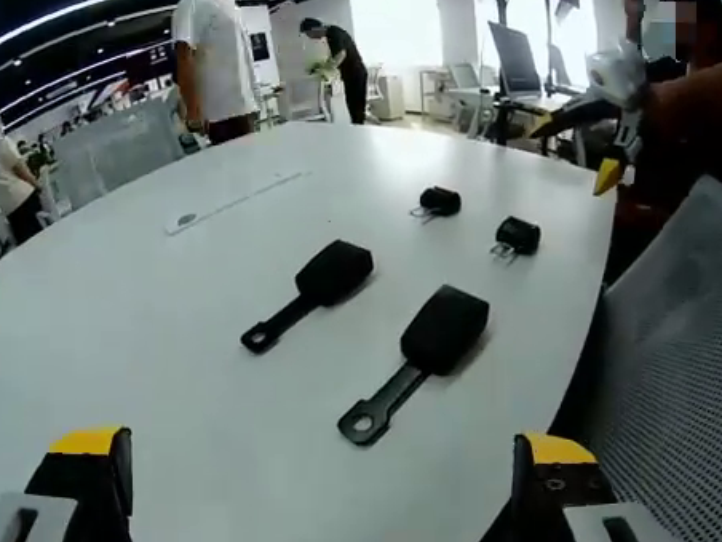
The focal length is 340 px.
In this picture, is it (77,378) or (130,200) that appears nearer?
(77,378)

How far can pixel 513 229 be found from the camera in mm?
379

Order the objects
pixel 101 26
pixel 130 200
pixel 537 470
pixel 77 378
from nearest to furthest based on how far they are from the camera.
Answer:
pixel 537 470 → pixel 77 378 → pixel 130 200 → pixel 101 26

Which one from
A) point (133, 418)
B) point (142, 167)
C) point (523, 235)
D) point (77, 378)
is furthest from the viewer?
point (142, 167)

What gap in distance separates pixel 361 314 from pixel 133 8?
5712 mm

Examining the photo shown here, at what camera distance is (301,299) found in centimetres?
32.1

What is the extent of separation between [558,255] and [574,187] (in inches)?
9.88

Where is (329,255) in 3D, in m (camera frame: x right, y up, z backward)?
(-0.031, 0.016, -0.337)

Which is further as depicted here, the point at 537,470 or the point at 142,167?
the point at 142,167

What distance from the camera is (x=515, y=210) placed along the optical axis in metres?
0.449

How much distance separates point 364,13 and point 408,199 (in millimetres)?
5049

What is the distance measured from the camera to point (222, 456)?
0.199 m

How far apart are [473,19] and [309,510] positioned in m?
4.872

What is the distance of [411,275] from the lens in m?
0.347

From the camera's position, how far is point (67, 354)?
0.274 m

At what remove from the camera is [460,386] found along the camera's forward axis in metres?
0.239

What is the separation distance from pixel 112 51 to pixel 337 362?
6338mm

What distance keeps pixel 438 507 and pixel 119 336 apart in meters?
0.347

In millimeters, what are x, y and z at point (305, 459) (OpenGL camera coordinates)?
(-34, -126, -199)

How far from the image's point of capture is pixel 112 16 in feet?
9.339

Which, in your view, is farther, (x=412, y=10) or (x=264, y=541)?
(x=412, y=10)

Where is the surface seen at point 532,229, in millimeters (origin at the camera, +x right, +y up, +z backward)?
(209, 49, -371)

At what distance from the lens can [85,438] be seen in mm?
71
